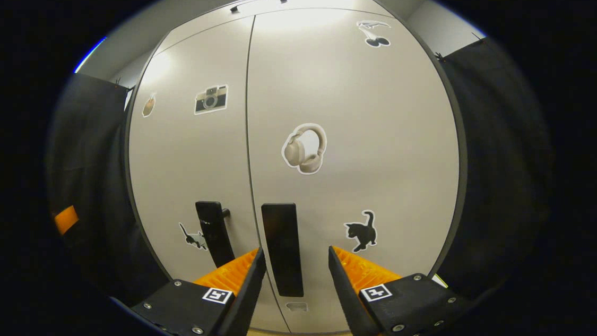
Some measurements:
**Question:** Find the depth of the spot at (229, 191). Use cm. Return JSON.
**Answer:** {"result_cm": 18.8}

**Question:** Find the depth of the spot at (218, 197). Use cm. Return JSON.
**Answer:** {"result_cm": 19.0}

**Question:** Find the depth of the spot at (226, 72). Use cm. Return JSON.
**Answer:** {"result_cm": 17.6}

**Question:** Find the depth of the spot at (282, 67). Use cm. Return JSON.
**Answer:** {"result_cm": 17.1}

